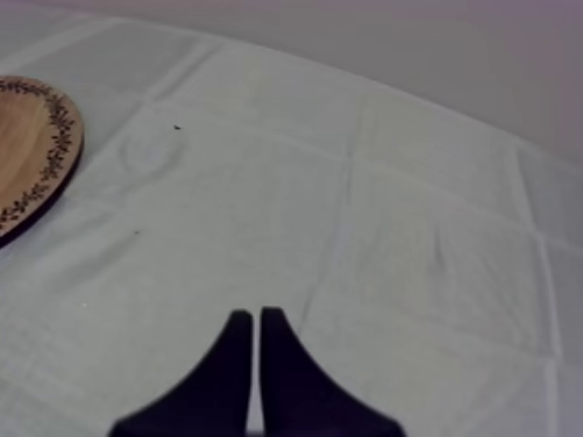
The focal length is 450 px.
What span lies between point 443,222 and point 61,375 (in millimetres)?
348

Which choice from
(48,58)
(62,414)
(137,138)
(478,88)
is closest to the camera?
(62,414)

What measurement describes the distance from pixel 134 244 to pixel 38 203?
0.273 ft

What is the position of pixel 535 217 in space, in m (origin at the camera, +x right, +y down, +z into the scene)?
(0.279, -0.001, 0.463)

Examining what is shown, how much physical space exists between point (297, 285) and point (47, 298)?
17.7cm

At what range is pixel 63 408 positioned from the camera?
0.719 ft

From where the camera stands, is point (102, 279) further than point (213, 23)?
No

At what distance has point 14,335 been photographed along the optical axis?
0.239m

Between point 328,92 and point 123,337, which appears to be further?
point 328,92

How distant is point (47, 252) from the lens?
0.948 feet

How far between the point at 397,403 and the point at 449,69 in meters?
0.451

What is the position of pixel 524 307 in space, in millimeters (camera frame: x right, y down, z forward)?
(210, 80, 364)

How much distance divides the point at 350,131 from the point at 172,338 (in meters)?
0.303

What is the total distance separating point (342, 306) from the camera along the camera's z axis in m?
0.323

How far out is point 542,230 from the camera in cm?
44.8

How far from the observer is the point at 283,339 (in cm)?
9.6

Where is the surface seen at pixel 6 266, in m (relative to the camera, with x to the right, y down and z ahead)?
(-0.199, 0.034, 0.271)

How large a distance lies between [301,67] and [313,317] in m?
0.365

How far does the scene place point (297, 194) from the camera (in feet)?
1.289

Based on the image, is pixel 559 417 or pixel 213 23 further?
pixel 213 23

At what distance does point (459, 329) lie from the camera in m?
0.332

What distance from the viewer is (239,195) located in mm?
375

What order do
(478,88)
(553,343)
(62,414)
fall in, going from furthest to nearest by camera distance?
(478,88), (553,343), (62,414)
